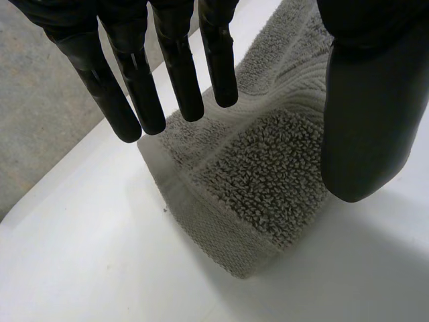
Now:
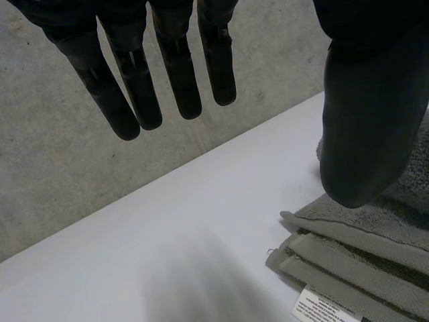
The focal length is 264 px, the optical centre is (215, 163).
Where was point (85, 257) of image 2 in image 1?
[96, 162]
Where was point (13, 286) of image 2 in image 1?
[36, 210]
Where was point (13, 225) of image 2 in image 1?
[9, 164]
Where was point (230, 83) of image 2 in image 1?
on the gripper
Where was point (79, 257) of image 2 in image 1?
[89, 165]
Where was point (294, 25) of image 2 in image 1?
out of view
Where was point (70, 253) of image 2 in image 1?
[79, 167]
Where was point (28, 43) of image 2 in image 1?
out of view
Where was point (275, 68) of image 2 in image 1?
out of view
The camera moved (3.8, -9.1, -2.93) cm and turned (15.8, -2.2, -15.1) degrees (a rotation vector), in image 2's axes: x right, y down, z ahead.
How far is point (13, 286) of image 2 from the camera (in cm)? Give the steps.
Same point in image 1: (36, 210)
Lens distortion: small
With the camera's turn undone = (36, 210) rotated by (-15.8, 2.2, 15.1) degrees = (24, 236)
Disparity in y = 236 − 286 = -50 px
Pixels from centre = 236 − 163 = 73 px
Depth = (focal length × move down − pixels from centre × move ahead) ÷ disparity = (264 × (-9.1) − 73 × (-2.93)) ÷ (-50) = (-2402.4 − (-213.89)) ÷ (-50) = -2188.51 ÷ (-50) = 43.8 cm
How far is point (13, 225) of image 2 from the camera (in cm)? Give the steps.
Same point in image 1: (9, 164)
Lens distortion: small
With the camera's turn undone = (9, 164) rotated by (-15.8, 2.2, 15.1) degrees = (20, 184)
Disparity in y = 184 − 225 = -41 px
Pixels from centre = 184 − 163 = 21 px
Depth = (focal length × move down − pixels from centre × move ahead) ÷ disparity = (264 × (-9.1) − 21 × (-2.93)) ÷ (-41) = (-2402.4 − (-61.53)) ÷ (-41) = -2340.87 ÷ (-41) = 57.1 cm
